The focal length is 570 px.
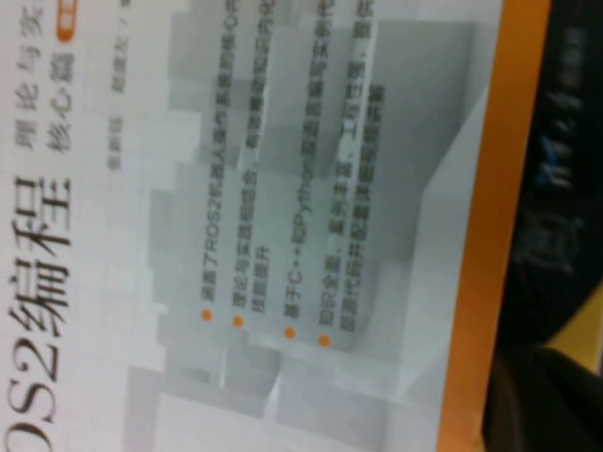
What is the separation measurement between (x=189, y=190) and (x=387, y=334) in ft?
0.179

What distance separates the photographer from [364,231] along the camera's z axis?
0.388 ft

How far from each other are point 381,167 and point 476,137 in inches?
0.74

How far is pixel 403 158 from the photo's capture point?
11.4 centimetres

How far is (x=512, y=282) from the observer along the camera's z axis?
137 mm

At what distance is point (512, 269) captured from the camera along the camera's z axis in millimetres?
136

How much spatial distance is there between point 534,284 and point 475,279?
0.031m

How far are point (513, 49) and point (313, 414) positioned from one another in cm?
8.5

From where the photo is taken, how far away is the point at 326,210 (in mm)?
120

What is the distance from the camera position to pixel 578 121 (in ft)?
0.428

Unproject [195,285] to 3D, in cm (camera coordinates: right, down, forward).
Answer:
(-2.4, 1.1, 13.2)

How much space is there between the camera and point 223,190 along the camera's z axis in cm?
12.7

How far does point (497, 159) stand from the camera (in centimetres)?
10.9

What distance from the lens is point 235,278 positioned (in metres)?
0.129

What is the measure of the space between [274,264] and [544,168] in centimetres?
6.6

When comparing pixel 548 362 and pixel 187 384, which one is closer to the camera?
pixel 548 362

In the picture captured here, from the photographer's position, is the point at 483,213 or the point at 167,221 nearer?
the point at 483,213

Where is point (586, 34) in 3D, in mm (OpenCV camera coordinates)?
(64, -46, 129)

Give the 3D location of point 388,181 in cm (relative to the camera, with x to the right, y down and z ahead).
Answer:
(1.8, -1.2, 11.6)

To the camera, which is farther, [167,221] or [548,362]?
[167,221]

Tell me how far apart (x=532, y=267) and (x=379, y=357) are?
45mm
